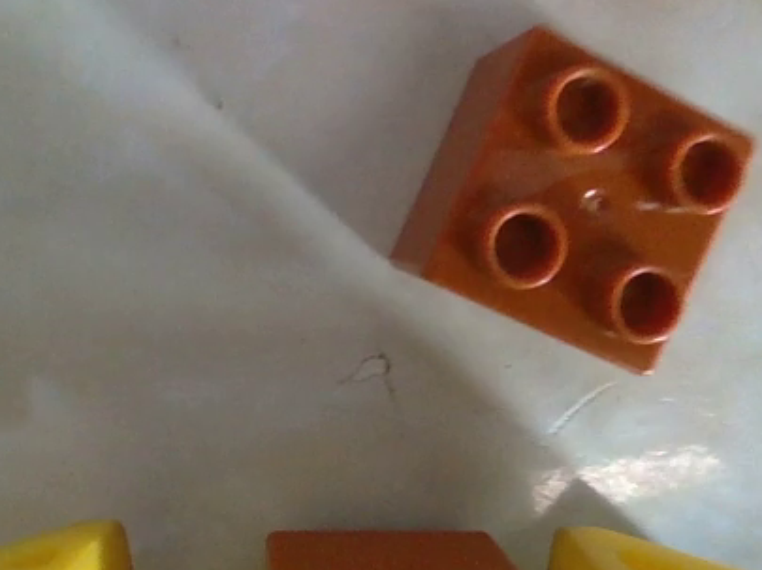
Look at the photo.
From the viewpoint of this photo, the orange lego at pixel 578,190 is 3 inches away.
